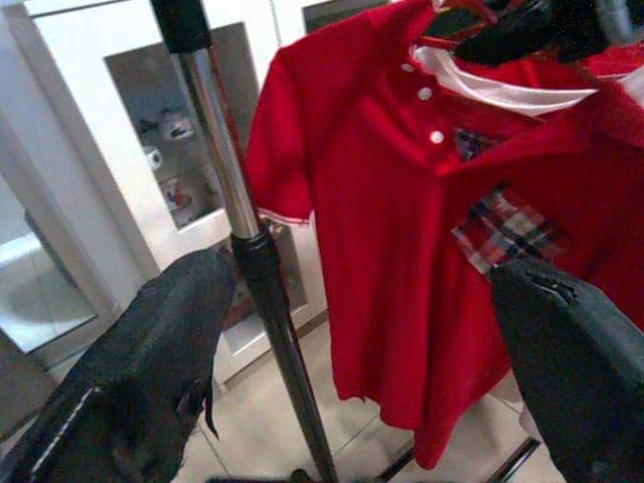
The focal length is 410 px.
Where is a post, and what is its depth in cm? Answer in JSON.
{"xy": [242, 221], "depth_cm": 26.3}
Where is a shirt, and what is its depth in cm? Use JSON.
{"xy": [401, 201], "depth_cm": 44.5}
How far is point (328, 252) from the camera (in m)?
0.552
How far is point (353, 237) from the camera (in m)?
0.513
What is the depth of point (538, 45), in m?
0.260
